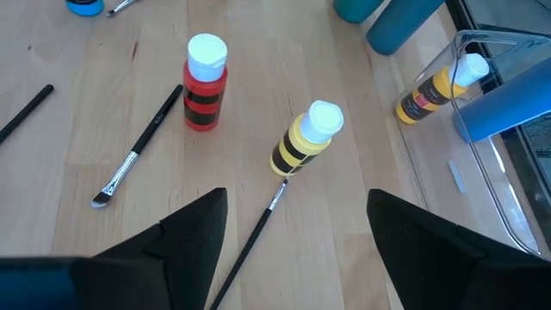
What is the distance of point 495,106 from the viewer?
328 millimetres

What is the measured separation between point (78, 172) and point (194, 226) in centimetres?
21.3

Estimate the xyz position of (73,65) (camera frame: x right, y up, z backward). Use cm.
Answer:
(-19.1, 8.3, -26.4)

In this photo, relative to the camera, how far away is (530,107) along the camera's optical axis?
0.298m

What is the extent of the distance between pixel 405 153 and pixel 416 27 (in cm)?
15.9

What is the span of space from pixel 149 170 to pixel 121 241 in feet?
0.205

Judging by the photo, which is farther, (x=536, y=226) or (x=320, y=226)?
(x=536, y=226)

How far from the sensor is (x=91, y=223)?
0.221 meters

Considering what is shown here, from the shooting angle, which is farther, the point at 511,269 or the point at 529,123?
the point at 529,123

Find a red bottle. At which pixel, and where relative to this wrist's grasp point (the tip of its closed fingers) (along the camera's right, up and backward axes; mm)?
(205, 82), offset (-61, 70, -97)

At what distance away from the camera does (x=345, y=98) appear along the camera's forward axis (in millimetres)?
341

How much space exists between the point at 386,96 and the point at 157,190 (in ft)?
0.965

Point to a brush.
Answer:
(254,237)

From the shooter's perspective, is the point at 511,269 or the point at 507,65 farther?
the point at 507,65

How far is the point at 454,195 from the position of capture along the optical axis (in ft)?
1.090

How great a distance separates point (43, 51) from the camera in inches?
10.28

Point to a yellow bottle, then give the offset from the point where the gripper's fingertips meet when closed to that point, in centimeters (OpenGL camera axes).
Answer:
(307, 137), offset (1.4, 3.0, -10.1)

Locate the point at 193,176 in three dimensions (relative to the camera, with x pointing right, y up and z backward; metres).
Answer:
(-0.074, -0.022, -0.257)

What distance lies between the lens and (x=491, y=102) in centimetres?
33.2

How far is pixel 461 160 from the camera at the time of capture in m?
0.356
